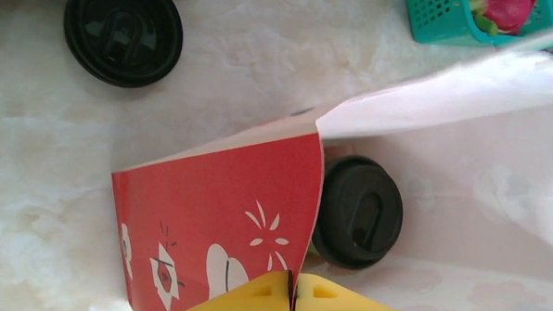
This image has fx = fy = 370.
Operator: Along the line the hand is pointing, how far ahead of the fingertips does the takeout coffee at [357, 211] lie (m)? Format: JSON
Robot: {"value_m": 0.154}
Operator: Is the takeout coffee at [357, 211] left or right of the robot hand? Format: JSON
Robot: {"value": "right"}
